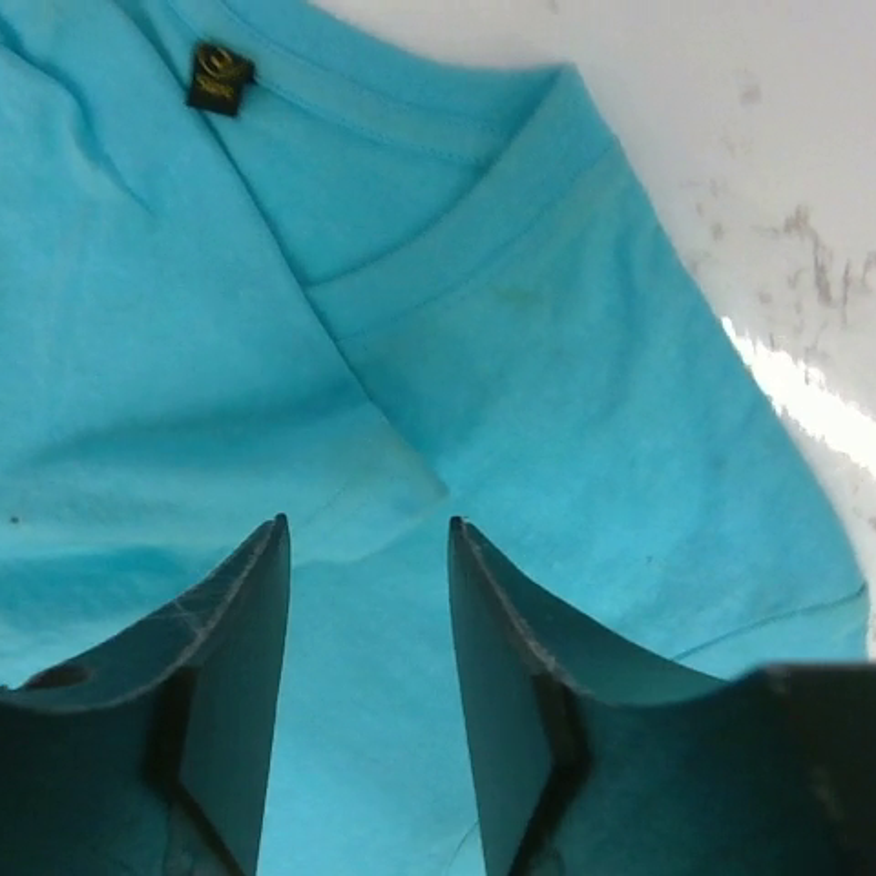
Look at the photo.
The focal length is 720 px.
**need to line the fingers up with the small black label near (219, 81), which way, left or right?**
Left, that's it.

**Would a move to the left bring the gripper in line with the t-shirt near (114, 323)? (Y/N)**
Y.

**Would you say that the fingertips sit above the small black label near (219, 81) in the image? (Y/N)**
N.

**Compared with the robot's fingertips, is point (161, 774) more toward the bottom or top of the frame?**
Point (161, 774) is closer to the bottom edge than the robot's fingertips.

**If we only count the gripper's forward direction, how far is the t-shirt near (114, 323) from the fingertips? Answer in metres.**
About 0.081m.

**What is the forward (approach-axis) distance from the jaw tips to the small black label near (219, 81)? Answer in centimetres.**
Close to 10.4cm.

